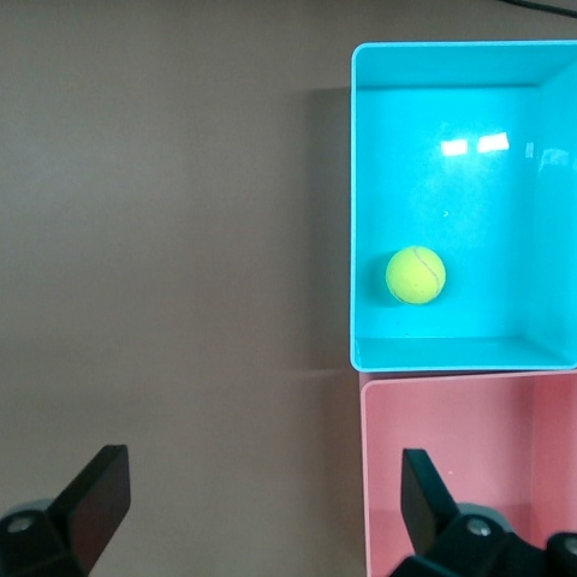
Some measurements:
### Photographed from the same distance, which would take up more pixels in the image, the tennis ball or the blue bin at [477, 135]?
the blue bin

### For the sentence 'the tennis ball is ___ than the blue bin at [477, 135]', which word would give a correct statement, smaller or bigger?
smaller

